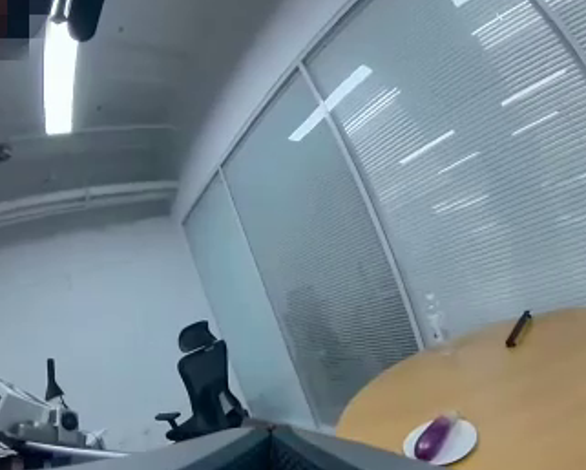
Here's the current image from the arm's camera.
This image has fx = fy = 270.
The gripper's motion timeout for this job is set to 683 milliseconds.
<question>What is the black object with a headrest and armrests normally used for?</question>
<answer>Sitting on</answer>
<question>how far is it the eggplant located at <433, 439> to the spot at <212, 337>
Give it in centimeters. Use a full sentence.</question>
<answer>In the real scene, the eggplant located at <433, 439> and the spot at <212, 337> are separated by 186 cm, point to point.</answer>
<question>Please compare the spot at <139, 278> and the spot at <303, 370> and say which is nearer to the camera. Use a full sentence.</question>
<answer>Between the spot at <139, 278> and the spot at <303, 370>, the lens is nearest to the spot at <303, 370>.</answer>
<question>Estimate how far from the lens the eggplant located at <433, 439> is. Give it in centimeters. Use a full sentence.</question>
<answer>In this image, the depth of the eggplant located at <433, 439> is roughly 41 cm.</answer>
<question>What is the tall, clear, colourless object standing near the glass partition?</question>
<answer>A plastic bottle</answer>
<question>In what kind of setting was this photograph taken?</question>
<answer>An office or meeting room</answer>
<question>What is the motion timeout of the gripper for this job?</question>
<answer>683 milliseconds</answer>
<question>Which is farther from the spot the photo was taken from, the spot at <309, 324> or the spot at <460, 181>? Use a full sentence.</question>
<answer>Between the spot at <309, 324> and the spot at <460, 181>, the greater distance from the camera belongs to the spot at <309, 324>.</answer>
